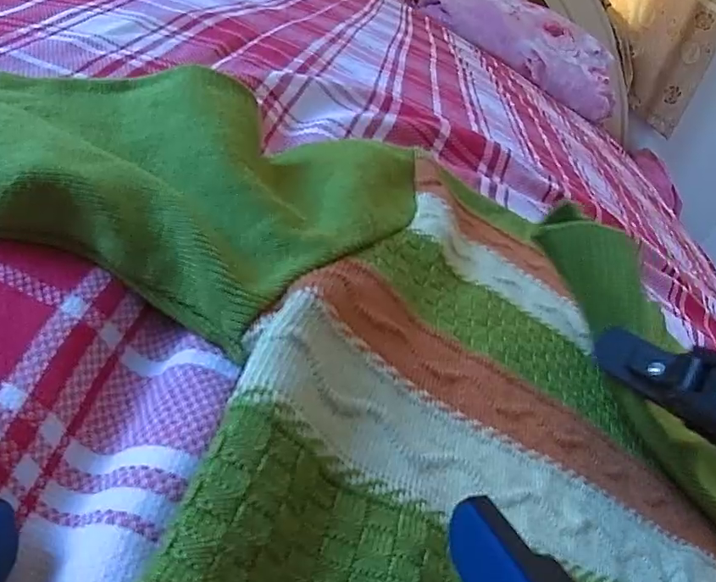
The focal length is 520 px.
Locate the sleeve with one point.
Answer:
(598,265)

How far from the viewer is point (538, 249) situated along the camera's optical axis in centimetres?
27.5

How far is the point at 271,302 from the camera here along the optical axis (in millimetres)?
131

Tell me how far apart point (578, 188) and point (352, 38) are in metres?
0.27

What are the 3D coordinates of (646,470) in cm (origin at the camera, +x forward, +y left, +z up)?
(17.8, -12.2, -6.6)

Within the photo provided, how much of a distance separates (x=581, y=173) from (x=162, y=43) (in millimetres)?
468

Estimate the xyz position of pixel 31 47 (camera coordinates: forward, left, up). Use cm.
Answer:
(21.5, 16.4, 13.9)

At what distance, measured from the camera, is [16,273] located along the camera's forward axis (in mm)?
118

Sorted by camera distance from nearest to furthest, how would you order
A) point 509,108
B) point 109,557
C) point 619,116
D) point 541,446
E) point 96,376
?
point 109,557 < point 96,376 < point 541,446 < point 509,108 < point 619,116

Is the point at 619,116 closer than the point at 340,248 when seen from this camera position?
No

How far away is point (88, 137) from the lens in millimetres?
169

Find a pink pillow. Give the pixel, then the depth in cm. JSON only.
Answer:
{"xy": [518, 28], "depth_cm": 105.9}

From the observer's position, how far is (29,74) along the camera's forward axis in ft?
0.64

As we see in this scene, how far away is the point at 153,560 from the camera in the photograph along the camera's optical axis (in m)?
0.07

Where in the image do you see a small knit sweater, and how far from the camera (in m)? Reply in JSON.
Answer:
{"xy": [382, 477], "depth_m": 0.115}

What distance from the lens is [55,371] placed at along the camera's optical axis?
0.11 m

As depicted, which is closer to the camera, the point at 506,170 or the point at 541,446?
the point at 541,446

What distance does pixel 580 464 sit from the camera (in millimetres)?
157

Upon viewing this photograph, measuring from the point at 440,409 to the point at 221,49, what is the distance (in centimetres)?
27.2

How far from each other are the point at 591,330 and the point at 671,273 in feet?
0.89
